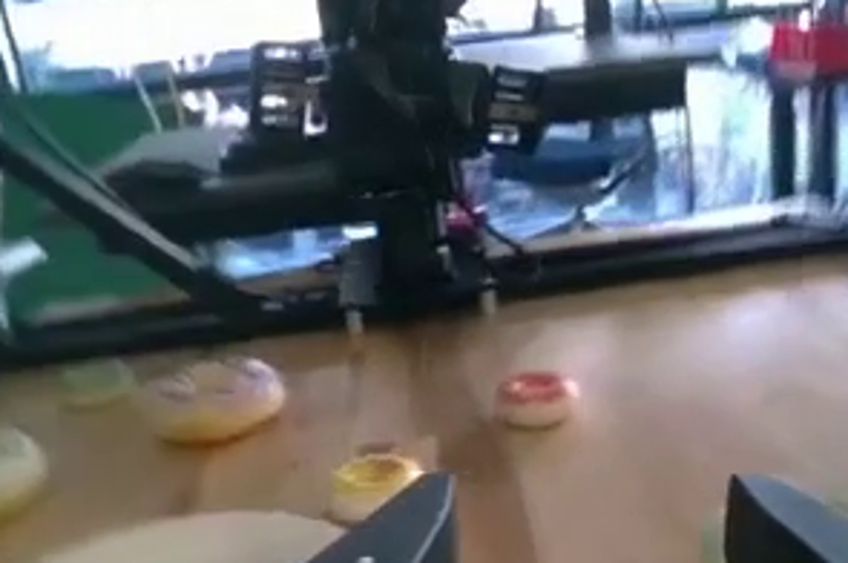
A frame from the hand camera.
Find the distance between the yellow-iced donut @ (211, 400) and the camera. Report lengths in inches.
22.3 inches
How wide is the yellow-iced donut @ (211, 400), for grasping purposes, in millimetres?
81 millimetres
